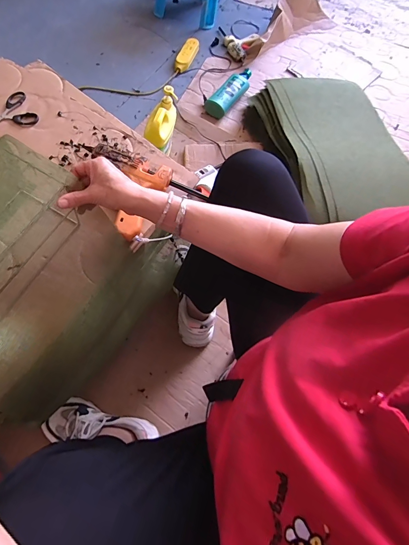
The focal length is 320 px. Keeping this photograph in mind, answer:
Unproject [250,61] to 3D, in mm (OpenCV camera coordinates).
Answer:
(185, -872, 1209)

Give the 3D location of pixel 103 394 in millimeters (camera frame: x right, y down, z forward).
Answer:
(-240, 268, 764)

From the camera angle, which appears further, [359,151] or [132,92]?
[132,92]

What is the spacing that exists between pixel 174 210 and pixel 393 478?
31.9 cm

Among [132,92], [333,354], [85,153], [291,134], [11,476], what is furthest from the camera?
[132,92]

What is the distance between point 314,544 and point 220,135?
1054 mm

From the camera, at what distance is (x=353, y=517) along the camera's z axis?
209 millimetres

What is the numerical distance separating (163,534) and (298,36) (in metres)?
1.700

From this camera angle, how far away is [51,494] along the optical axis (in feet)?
1.165

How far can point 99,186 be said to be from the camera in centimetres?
40.8

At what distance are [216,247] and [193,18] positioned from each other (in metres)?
1.385

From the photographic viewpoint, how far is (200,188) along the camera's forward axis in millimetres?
958

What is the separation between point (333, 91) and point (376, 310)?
105.1 cm

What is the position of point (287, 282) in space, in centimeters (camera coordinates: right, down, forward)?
(10.4, 0.5, 45.1)

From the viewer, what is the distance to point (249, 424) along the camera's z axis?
1.067 ft

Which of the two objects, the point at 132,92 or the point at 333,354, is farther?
the point at 132,92

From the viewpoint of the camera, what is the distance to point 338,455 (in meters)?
0.243

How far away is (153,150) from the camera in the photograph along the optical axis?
60.8 cm

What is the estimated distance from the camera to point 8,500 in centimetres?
32.5

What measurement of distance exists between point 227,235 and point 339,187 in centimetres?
59.6

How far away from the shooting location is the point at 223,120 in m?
1.104

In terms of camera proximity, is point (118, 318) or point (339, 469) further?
point (118, 318)

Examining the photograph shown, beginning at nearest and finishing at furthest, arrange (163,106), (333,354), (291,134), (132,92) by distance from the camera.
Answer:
1. (333,354)
2. (163,106)
3. (291,134)
4. (132,92)
